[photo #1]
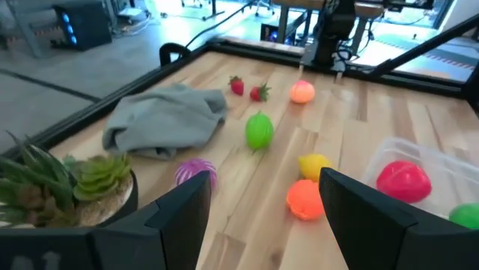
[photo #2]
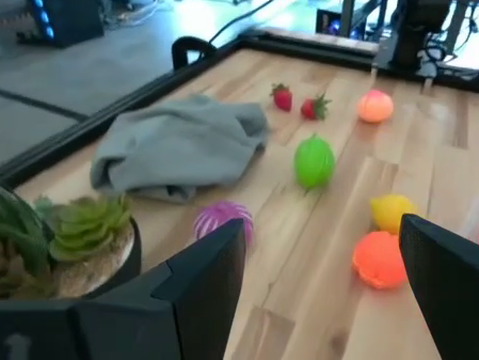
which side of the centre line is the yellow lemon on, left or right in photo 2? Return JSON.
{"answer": "right"}
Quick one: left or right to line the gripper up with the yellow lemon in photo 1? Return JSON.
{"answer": "right"}
